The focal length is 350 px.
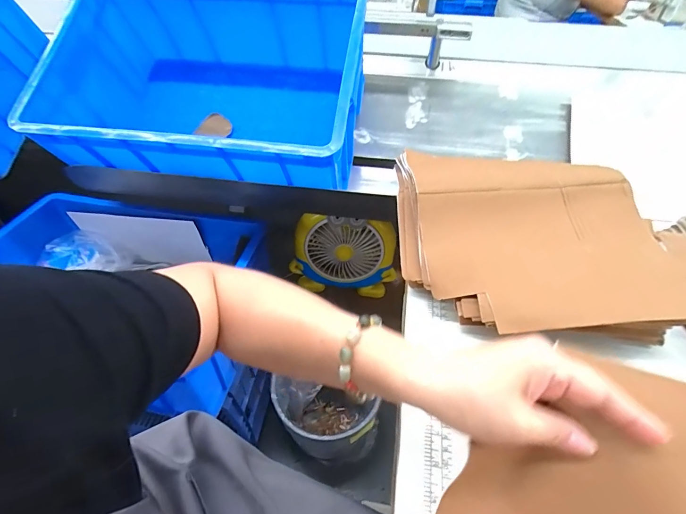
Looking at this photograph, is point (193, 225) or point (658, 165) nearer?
point (193, 225)

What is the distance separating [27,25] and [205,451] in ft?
2.984

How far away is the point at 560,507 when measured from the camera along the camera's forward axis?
0.238 metres

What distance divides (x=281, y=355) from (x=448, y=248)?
218mm

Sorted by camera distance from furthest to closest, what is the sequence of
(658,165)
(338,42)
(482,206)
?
(658,165)
(338,42)
(482,206)

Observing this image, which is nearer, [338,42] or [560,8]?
[338,42]

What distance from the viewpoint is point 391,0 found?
1.456 meters

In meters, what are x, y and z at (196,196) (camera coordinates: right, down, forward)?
(-0.280, -0.116, 0.678)

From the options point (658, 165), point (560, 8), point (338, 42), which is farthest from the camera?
point (560, 8)

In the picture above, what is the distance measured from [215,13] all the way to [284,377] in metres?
0.788

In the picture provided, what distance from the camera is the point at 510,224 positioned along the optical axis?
1.335 feet

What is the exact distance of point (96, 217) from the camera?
2.522ft

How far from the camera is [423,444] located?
307mm

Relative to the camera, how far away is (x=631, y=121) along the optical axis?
859 mm

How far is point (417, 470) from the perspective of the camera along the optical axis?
0.295m

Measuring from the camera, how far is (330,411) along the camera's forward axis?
3.374ft

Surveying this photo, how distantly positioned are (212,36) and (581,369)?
0.862m

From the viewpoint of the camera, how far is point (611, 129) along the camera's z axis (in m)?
0.878

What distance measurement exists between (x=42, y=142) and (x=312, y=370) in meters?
0.611

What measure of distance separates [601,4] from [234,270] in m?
1.849

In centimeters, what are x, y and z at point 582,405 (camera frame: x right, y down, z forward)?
(15.2, 9.5, 22.5)

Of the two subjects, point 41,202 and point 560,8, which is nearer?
point 41,202

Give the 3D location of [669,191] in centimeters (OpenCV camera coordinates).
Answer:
(76.6, -15.3, 83.0)
